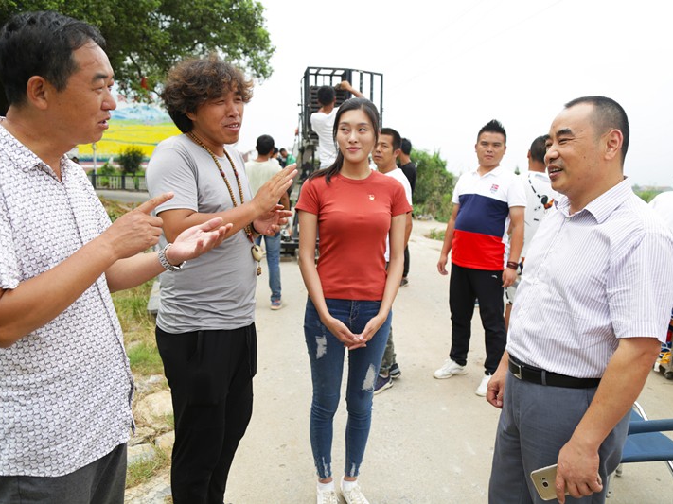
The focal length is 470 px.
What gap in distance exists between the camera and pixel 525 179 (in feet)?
14.4

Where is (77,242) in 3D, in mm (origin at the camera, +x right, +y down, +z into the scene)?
(-737, -27, 1345)

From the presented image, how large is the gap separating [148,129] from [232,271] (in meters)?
30.1

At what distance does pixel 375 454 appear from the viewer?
3.03 m

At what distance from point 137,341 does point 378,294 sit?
3132 mm

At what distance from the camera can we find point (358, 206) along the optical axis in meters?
2.36

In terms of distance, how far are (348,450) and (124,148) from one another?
32043 mm

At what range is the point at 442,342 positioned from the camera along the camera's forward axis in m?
5.06

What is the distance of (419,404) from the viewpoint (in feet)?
12.1

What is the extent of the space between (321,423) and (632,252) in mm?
1642

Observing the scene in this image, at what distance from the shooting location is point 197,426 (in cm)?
197

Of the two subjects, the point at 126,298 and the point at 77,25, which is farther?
the point at 126,298

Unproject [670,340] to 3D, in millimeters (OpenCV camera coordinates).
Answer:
(3146, 838, 4370)

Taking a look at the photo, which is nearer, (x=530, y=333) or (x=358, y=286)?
(x=530, y=333)

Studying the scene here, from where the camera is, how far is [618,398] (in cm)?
142

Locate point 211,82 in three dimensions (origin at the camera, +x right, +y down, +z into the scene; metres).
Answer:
(-0.50, -0.68, 1.89)

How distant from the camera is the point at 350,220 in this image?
91.6 inches

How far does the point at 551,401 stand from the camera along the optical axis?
5.30 ft

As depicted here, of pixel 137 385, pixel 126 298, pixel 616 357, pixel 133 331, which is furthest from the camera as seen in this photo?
pixel 126 298

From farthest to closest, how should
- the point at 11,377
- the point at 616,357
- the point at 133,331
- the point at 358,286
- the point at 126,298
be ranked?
the point at 126,298 > the point at 133,331 > the point at 358,286 > the point at 616,357 > the point at 11,377

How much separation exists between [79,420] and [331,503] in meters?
1.55

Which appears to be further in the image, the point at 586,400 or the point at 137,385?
the point at 137,385

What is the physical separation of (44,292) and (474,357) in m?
4.19
